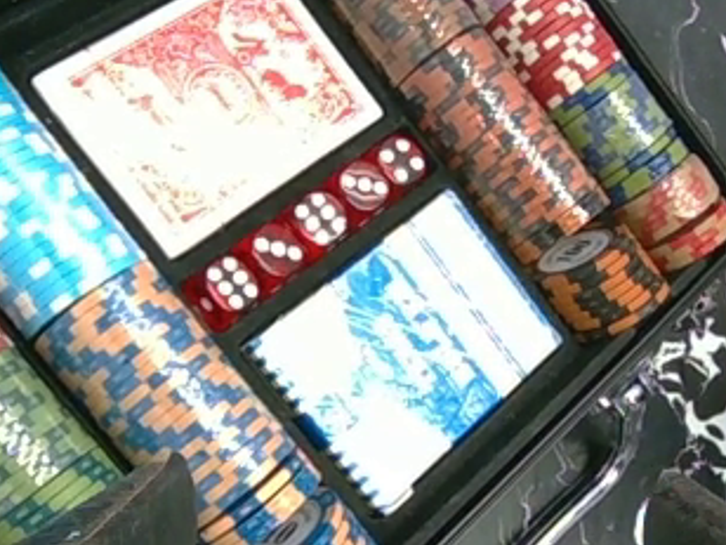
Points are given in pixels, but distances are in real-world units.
(1) dist pixel column 269, row 253 to pixel column 109, row 100? A rough figure will do.
Solution: The distance of pixel column 269, row 253 from pixel column 109, row 100 is about 6 centimeters.
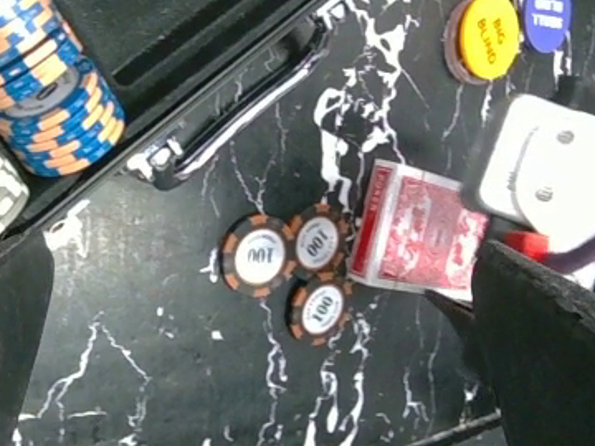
(2) dist pixel column 53, row 101 to pixel column 437, row 174? A rough figure will do.
Solution: The distance of pixel column 53, row 101 from pixel column 437, row 174 is about 25 centimeters.
